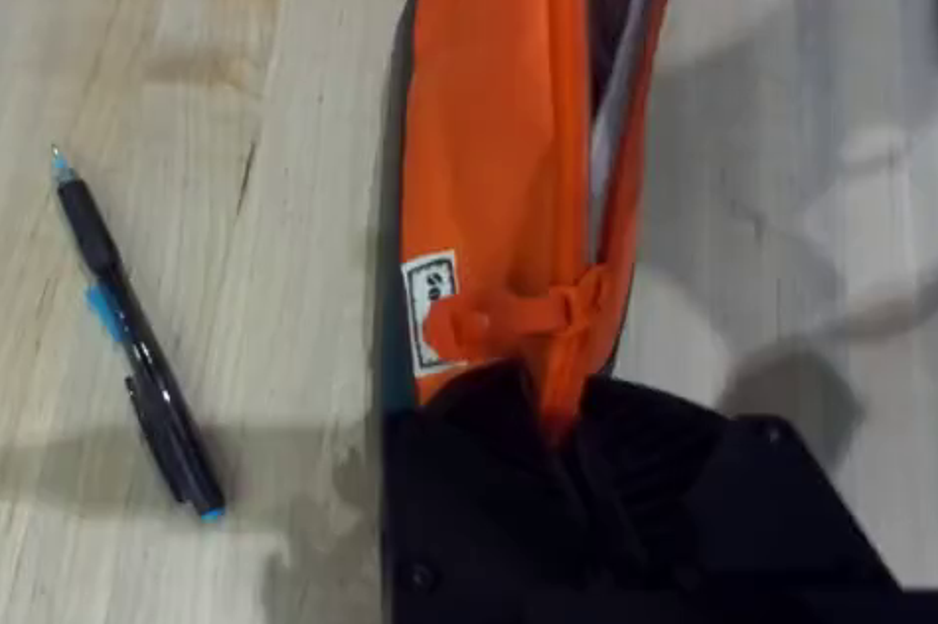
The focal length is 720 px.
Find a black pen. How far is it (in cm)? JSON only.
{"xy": [170, 433], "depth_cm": 23.7}
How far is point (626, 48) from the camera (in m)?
0.19
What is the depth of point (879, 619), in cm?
10.5
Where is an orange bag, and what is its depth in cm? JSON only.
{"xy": [514, 295], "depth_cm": 19.1}
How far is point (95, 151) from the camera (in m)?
0.27
